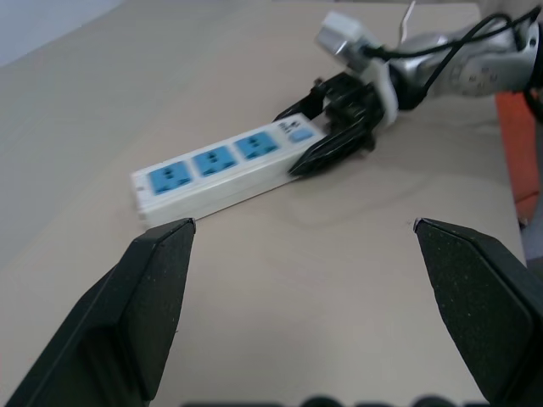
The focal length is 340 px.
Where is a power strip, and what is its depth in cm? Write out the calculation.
Location: (208, 180)
Edge pixels: (137, 205), (313, 143)
Span in the image = √((313 - 137)² + (205 - 143)²) = 187 px
Real span ≈ 15.9 cm
Depth = focal length · real span / span in the image = 340 · 15.9 / 187 = 28.9 cm
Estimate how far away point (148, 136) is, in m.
0.39
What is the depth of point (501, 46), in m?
0.29
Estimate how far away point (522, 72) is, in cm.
29.5
